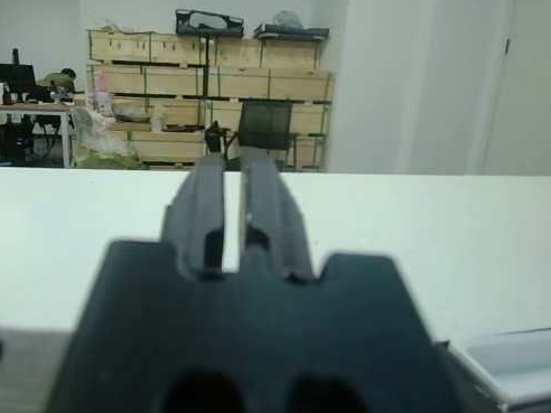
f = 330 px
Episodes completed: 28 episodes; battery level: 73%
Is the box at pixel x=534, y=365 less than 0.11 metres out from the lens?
No.
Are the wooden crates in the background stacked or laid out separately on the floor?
The wooden crates are stacked on top of one another.
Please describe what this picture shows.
The picture shows a dark robotic gripper above a white tabletop, with stacked wooden crates, a dark chair and a person at a desk in the background of a white-walled room.
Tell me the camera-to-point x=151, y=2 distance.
2.64 metres.
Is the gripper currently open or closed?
Nearly closed, with a narrow gap.
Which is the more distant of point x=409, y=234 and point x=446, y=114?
Point x=446, y=114.
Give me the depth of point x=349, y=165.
2.76 metres.
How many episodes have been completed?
A total of 28 episodes have been completed.
